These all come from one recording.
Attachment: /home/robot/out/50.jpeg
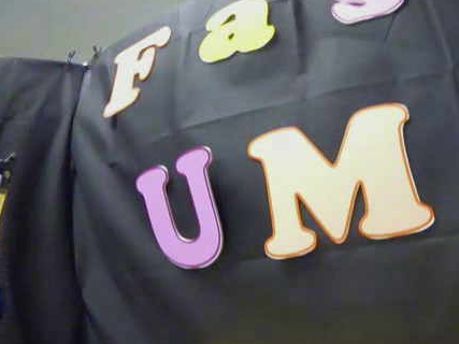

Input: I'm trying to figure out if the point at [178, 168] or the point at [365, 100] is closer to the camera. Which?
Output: The point at [365, 100]
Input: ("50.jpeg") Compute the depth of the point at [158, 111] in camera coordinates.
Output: 1.068 m
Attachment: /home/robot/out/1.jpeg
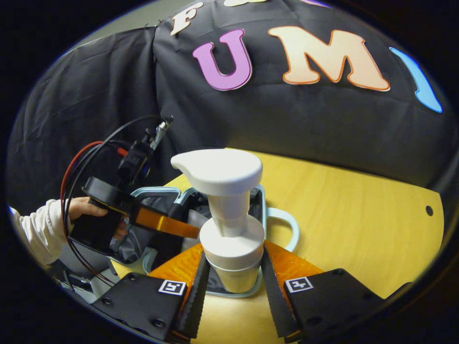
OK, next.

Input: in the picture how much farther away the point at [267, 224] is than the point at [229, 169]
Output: 0.289 m
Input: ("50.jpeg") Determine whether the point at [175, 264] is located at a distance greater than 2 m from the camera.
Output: No
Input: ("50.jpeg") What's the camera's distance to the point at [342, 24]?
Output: 0.828 m
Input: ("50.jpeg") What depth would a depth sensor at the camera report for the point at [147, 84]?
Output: 1.148 m
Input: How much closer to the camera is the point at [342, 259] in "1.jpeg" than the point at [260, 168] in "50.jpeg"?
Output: 0.612 m
